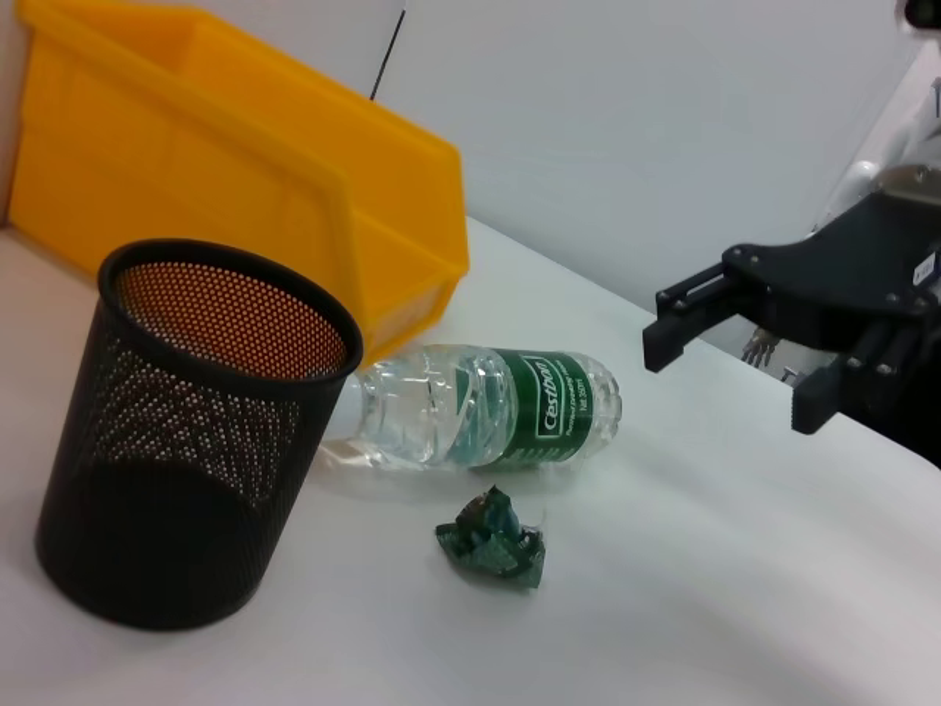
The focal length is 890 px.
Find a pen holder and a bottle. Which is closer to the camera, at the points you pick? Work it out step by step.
Pen holder: at (133, 547), depth ~ 28.1 cm
Bottle: at (435, 405), depth ~ 41.5 cm
Depths: 28.1 < 41.5
Answer: pen holder
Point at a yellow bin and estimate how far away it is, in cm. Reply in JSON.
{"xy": [171, 125], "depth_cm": 41.2}
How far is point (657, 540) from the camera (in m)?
0.472
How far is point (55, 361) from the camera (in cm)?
39.6
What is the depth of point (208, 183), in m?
0.417
